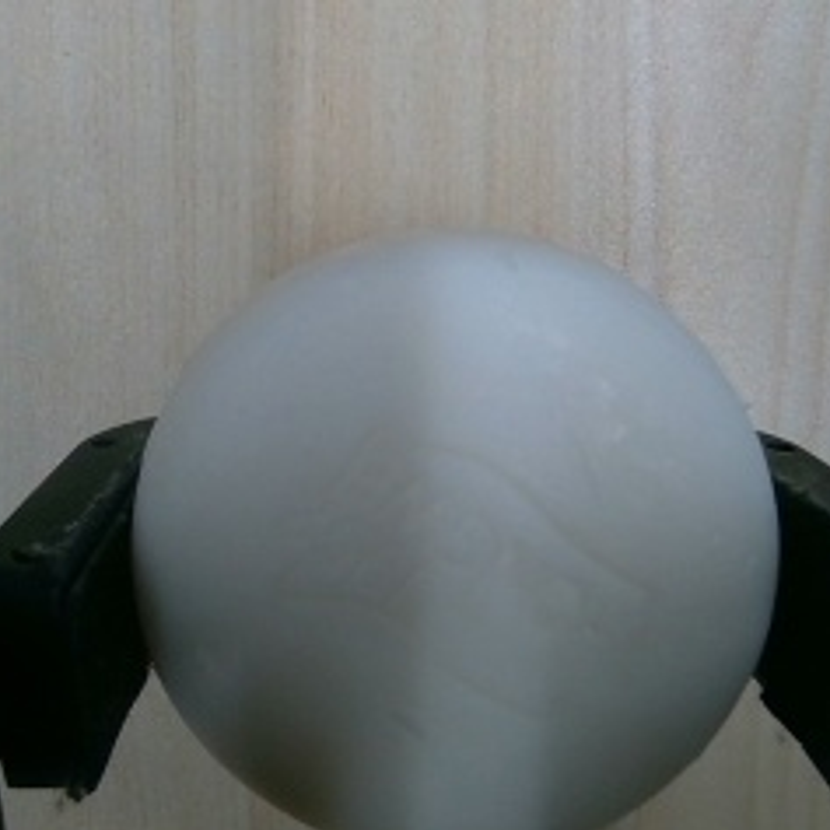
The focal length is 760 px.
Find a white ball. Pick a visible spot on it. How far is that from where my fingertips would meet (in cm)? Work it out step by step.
Where the fingertips would meet: pixel (429, 471), depth ≈ 11.4 cm
White ball: pixel (453, 534), depth ≈ 6.5 cm
Ahead = object depth - fingertip depth = 6.5 - 11.4 = -4.9 cm
Right of the fingertips ≈ -0.2 cm
Down from the fingertips ≈ 0.2 cm
Straight-line distance = √(ahead² + right² + down²) = √((-4.9)² + (-0.2)² + 0.2²) = 4.9 cm
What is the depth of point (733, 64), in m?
0.110
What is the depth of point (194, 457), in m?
0.070
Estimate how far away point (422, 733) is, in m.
0.067
